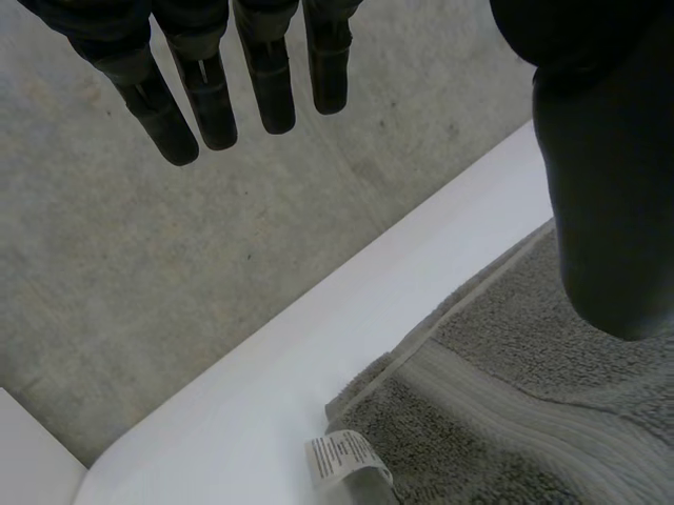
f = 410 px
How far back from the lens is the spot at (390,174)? 69.8 cm.
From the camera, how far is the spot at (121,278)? 57.6 cm.
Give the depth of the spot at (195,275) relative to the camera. 60.8 cm.
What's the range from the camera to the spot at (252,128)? 61.9 cm.
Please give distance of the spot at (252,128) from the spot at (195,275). 23.4 cm.
